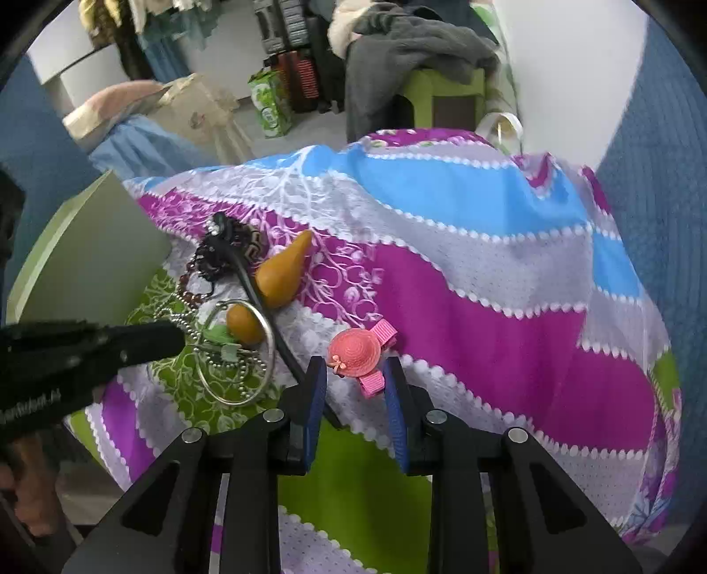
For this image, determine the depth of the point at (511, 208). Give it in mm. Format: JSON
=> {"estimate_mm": 168}
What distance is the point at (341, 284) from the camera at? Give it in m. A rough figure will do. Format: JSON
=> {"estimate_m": 0.18}
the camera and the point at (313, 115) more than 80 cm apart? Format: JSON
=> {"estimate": true}
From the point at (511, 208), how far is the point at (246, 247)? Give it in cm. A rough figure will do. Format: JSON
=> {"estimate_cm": 20}
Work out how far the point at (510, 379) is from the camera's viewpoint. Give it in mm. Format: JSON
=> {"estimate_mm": 130}
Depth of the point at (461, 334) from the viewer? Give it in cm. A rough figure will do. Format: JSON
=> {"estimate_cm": 15}
